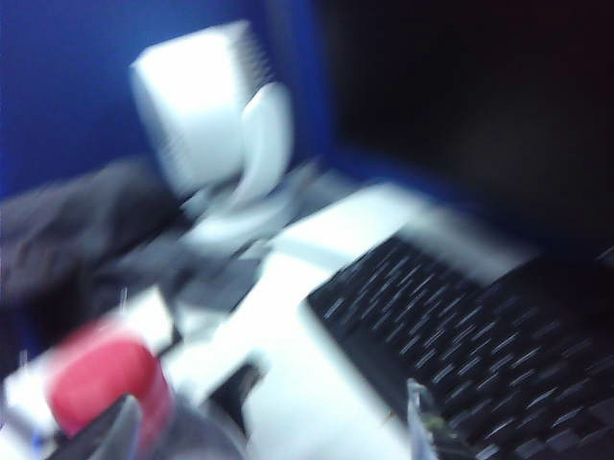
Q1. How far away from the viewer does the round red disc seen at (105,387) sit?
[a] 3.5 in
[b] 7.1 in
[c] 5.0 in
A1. c

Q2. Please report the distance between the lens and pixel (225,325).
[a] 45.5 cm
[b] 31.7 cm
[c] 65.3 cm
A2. a

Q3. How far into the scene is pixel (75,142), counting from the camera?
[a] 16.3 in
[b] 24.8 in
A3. b

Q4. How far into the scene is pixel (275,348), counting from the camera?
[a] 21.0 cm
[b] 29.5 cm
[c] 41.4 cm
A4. c

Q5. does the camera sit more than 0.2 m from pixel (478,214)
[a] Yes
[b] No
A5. a

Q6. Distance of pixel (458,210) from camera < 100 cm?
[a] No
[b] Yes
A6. b

